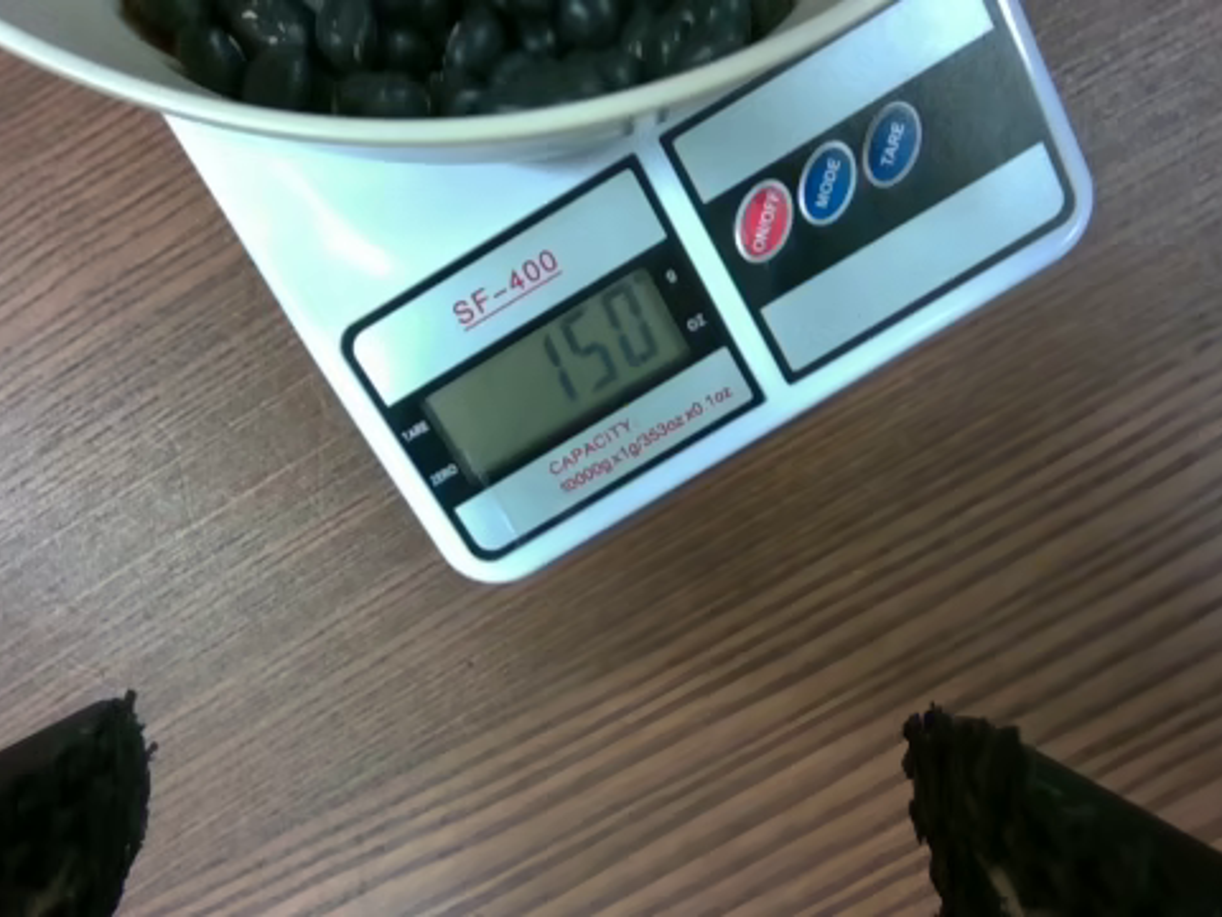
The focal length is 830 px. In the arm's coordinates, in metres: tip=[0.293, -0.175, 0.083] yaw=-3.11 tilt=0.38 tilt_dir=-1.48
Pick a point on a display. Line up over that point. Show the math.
Display: at (538, 390)
Going straight down, the gripper lands at: (554, 576)
Error right in the image: about -0.004 m
Error up in the image: about 0.042 m
Image right, in the arm's axes = (cos(yaw), sin(yaw)) = (cos(-3.11), sin(-3.11)) = (-1.000, -0.032)
Image up, in the arm's axes = (-sin(yaw), cos(yaw)) = (0.032, -1.000)
Move = error right * image right + error up * image up = -0.004 * (-1.000, -0.032) + 0.042 * (0.032, -1.000) = (0.005, -0.042) m
New position = tip + move = (0.293, -0.175) + (0.005, -0.042) = (0.298, -0.217) m
Distance to move = sqrt(0.005^2 + (-0.042)^2) = 0.042 m
Lined up before moving (within 0.02 m)? 0.042 >= 0.02, so no
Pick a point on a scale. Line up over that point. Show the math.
Scale: at (579, 317)
Going straight down, the gripper lands at: (554, 576)
Error right in the image: about 0.005 m
Error up in the image: about 0.057 m
Image right, in the arm's axes = (cos(yaw), sin(yaw)) = (cos(-3.11), sin(-3.11)) = (-1.000, -0.032)
Image up, in the arm's axes = (-sin(yaw), cos(yaw)) = (0.032, -1.000)
Move = error right * image right + error up * image up = 0.005 * (-1.000, -0.032) + 0.057 * (0.032, -1.000) = (-0.003, -0.057) m
New position = tip + move = (0.293, -0.175) + (-0.003, -0.057) = (0.290, -0.232) m
Distance to move = sqrt((-0.003)^2 + (-0.057)^2) = 0.057 m
Lined up before moving (within 0.02 m)? 0.057 >= 0.02, so no
